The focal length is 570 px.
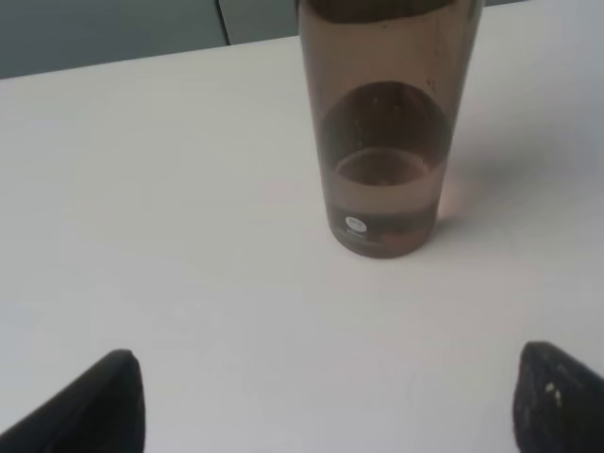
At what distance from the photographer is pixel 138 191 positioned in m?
0.345

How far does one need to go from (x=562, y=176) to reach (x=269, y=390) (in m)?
0.201

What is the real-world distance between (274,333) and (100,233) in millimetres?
121

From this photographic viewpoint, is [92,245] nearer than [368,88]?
No

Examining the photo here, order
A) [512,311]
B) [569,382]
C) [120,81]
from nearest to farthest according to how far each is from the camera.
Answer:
[569,382], [512,311], [120,81]

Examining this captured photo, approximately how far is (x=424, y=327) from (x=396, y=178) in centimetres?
8.4

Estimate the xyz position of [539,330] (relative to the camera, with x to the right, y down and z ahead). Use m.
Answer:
(0.113, 0.049, 0.281)

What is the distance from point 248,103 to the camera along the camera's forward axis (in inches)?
14.79

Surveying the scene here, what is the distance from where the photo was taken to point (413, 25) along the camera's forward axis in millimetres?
181

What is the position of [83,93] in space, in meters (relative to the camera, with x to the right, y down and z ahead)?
(-0.152, -0.092, 0.392)

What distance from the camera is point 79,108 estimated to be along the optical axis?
38.5 centimetres

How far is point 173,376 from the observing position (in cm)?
28.3

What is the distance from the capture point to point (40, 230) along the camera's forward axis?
1.102 feet

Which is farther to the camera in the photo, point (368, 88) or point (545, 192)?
point (545, 192)

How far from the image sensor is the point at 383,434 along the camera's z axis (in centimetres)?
26.1

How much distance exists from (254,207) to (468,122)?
0.142 m

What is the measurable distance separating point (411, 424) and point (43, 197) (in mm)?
248

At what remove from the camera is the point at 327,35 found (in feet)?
0.624

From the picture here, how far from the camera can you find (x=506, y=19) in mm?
398

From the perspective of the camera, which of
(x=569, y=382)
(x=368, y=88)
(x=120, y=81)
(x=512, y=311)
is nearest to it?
(x=569, y=382)

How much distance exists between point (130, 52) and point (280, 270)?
34.6 cm

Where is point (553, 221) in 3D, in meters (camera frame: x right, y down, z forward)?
(0.133, -0.005, 0.312)
